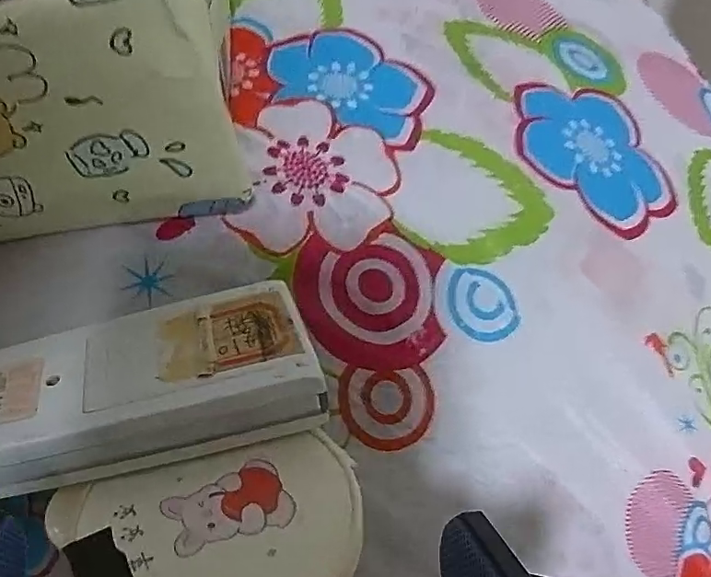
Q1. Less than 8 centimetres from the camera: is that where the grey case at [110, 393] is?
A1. no

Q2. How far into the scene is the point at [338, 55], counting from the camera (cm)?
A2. 24.0

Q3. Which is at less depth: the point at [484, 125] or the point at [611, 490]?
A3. point at [611, 490]

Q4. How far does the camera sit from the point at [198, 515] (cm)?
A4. 12.2

